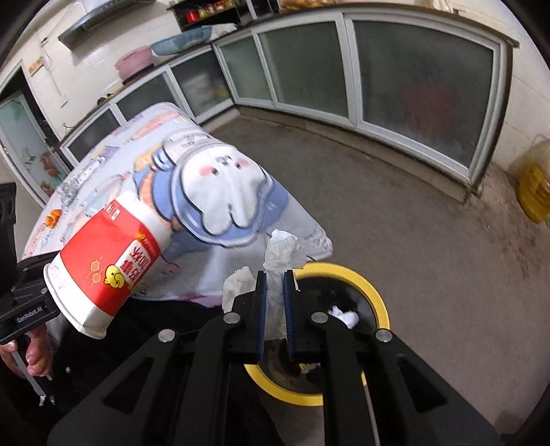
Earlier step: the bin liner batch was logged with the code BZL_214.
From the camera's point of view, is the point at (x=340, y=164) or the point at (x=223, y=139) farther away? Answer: The point at (x=223, y=139).
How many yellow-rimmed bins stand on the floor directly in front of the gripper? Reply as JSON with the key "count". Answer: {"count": 1}
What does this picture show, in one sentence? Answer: A gripper in a kitchen hovers over a yellow-rimmed bin with crumpled white material at its opening, beside a table with a cartoon-print cover and a red and white container on the left.
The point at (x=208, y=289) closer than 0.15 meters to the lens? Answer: No.
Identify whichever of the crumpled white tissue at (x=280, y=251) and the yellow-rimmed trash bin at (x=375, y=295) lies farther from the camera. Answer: The yellow-rimmed trash bin.
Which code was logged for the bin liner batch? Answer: BZL_214
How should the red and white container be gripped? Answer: Hold it gently around its sides so that it doesn't get crushed.
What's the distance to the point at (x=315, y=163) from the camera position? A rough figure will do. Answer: 1.01 meters.
